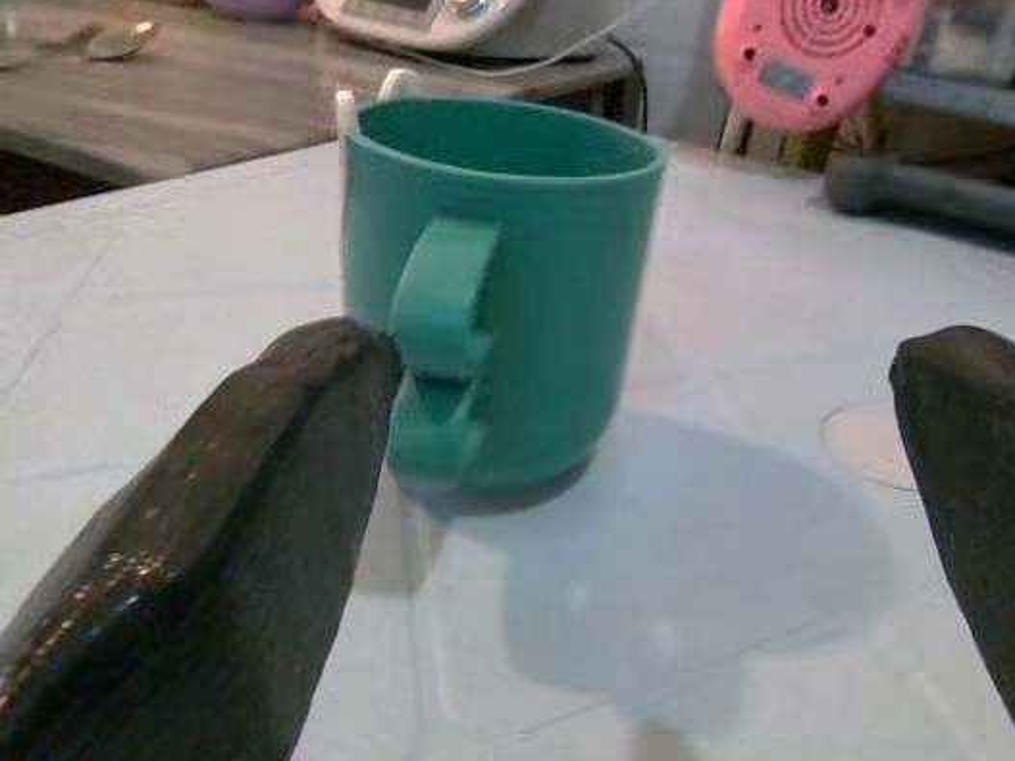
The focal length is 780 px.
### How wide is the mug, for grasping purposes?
Approximately 0.073 metres

